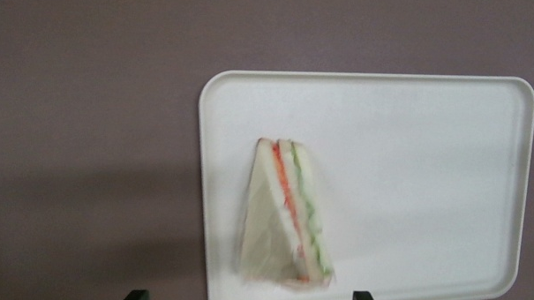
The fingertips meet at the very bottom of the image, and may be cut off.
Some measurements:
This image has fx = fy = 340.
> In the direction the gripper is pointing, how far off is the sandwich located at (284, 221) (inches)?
Roughly 5.9 inches
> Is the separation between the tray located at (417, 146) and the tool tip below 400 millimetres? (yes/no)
Yes
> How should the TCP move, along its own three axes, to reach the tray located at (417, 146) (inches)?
Right by 6.6 inches, up by 2.3 inches and forward by 9.0 inches
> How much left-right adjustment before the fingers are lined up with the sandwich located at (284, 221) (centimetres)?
Right by 1.8 centimetres
